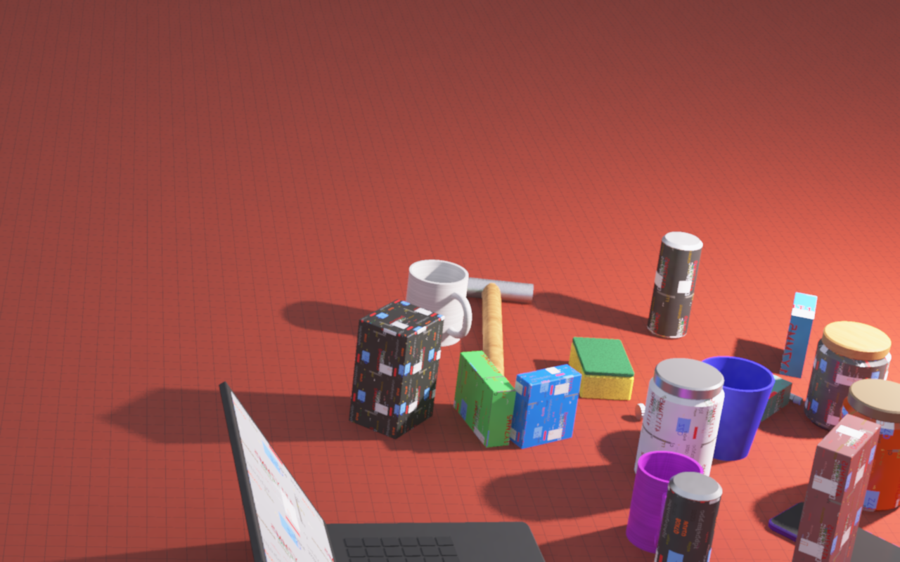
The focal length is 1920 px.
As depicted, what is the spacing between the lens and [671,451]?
211.3cm

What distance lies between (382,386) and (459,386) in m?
0.120

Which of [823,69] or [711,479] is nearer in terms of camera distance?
[711,479]

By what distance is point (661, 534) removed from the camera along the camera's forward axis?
1907 mm

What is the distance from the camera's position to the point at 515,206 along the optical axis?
9.512 ft

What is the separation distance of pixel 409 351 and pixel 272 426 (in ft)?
0.598

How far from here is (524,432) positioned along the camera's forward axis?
218.8cm

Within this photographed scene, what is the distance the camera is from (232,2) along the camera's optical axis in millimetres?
3732

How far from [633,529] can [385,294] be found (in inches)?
25.15

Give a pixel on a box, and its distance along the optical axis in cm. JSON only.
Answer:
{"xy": [545, 406], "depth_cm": 219.0}

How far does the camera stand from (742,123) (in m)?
3.394

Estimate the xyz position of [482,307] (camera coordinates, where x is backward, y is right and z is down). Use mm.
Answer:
(-2510, 43, 34)

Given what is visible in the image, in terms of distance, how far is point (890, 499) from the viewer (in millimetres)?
2147

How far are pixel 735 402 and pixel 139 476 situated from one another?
0.674 m

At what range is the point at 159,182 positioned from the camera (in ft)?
9.274

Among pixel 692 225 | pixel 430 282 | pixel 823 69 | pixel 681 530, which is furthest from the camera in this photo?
pixel 823 69

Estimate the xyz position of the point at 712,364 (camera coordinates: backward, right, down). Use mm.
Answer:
(-2249, 308, 98)
